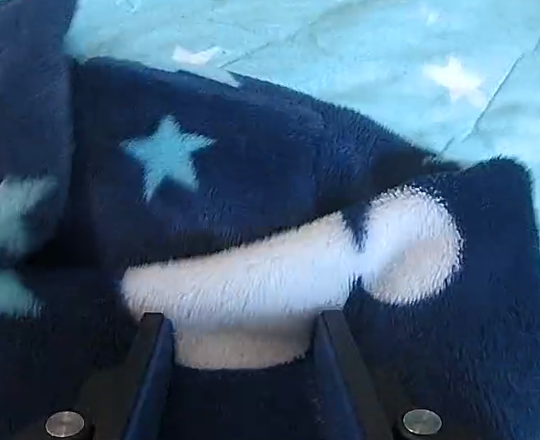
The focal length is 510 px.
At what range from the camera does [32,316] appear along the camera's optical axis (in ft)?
0.334

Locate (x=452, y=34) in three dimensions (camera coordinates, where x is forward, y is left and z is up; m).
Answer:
(0.211, -0.084, 0.084)

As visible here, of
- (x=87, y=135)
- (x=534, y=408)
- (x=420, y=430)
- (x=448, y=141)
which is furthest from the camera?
(x=448, y=141)

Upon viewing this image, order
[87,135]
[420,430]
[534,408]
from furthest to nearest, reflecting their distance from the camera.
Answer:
[87,135]
[534,408]
[420,430]

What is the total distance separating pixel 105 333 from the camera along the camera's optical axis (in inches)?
4.02

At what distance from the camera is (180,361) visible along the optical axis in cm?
10.7

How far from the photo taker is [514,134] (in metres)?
0.176

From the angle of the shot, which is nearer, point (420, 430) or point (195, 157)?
point (420, 430)

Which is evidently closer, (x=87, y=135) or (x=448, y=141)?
(x=87, y=135)

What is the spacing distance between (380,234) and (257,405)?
47 millimetres

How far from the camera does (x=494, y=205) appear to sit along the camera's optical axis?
118 mm

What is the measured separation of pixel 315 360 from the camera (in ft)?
0.351

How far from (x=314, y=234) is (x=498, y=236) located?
0.149 ft

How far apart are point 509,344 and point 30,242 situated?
11.1cm

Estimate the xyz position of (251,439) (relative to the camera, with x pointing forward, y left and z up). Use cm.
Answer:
(9.9, 0.3, -4.6)

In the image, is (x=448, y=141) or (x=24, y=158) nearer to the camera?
(x=24, y=158)

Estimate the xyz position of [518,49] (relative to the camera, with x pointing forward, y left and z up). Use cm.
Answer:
(20.9, -11.8, 7.8)

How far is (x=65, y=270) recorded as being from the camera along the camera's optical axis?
109mm

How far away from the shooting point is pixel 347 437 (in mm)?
81

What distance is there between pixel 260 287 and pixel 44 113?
6.9cm

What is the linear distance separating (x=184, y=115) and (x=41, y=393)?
0.079 m

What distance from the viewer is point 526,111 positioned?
18.5 cm

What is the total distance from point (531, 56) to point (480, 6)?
0.140 ft
